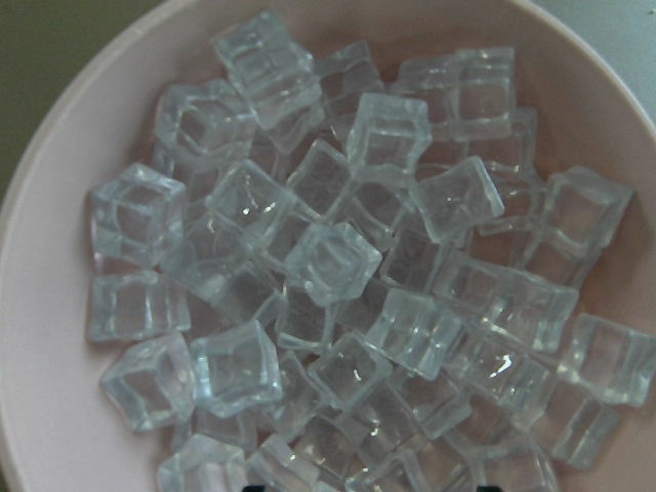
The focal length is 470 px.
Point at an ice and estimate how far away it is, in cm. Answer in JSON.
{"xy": [149, 383], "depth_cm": 14.9}
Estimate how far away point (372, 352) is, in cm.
17.3
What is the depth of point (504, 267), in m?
0.171
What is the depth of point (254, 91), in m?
0.147
